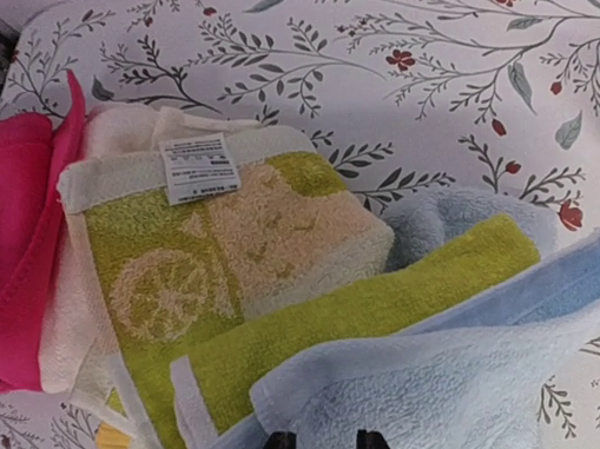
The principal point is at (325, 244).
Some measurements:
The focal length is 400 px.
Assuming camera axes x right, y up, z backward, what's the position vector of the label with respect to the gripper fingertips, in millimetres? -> (-51, 82, -65)
